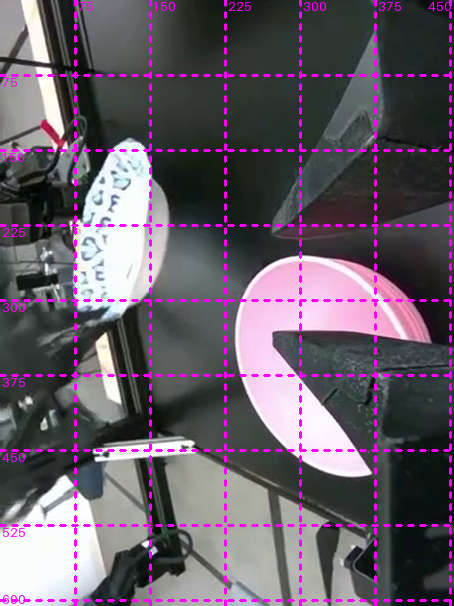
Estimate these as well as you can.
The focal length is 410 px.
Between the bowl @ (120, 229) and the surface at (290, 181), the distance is 19 centimeters.
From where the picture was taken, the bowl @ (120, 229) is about 44 centimeters away.
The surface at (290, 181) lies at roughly 35 centimeters from the camera.
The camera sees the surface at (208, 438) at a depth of 55 centimeters.
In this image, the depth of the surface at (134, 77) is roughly 50 centimeters.
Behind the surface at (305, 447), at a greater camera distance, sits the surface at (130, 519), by 297 centimeters.
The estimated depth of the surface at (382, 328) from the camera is 30 centimeters.
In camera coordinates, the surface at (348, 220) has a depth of 9 centimeters.
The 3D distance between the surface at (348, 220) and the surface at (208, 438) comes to 50 centimeters.
